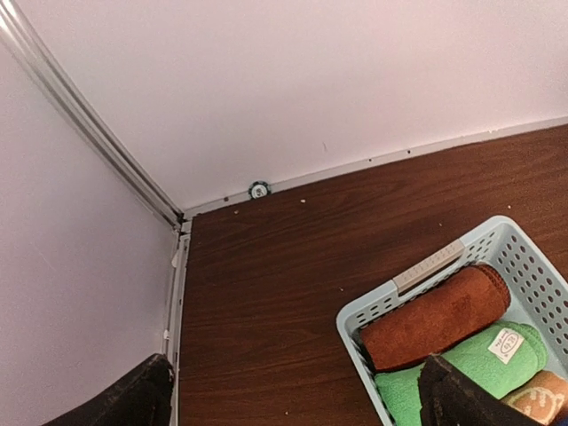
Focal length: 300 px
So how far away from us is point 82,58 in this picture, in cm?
29.5cm
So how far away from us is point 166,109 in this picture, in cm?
38.4cm
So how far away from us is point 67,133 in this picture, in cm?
32.9cm
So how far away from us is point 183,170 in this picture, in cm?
47.8cm
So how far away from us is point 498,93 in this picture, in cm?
37.9cm
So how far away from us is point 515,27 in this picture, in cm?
28.7cm
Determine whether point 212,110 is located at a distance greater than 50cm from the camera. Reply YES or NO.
NO
